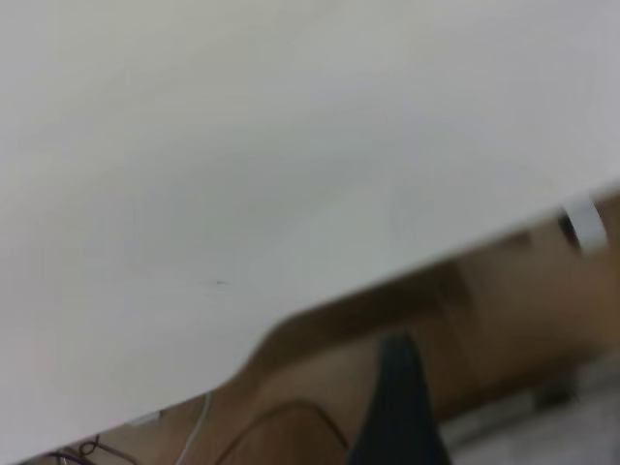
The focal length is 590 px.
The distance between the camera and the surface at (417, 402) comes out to 101 millimetres.
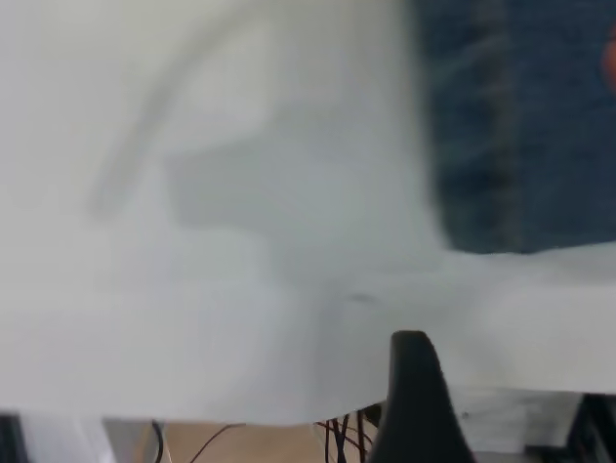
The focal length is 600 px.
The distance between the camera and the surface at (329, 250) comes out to 186 millimetres.
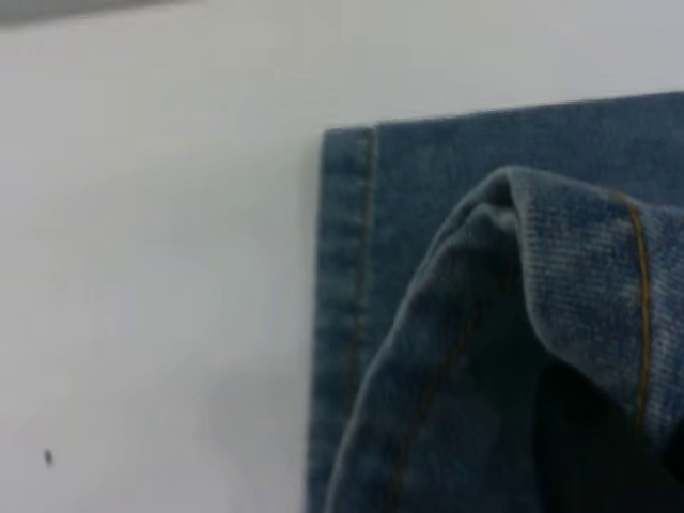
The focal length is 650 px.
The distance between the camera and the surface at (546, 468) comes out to 119 millimetres.
